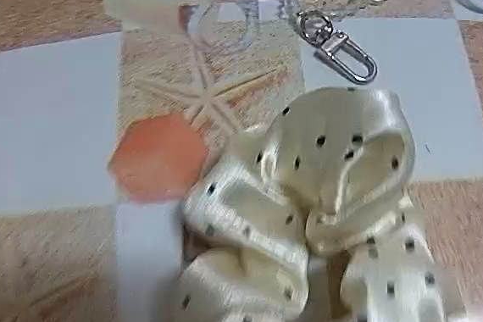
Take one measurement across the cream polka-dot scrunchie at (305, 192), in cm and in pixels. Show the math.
Real size ≈ 6.7 cm
Edge pixels: (174, 313), (426, 242)
Apparent size = √((426 − 174)² + (313 − 242)²) = 262 px
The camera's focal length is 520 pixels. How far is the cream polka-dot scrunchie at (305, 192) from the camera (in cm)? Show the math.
Depth = focal length × real size ÷ apparent size = 520 × 6.7 ÷ 262 = 13.3 cm
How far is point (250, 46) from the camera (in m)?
0.176
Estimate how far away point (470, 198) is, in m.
0.163
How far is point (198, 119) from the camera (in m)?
0.168
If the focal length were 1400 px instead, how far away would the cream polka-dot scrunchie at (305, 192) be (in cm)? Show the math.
Depth = focal length × real size ÷ apparent size = 1400 × 6.7 ÷ 262 = 35.8 cm
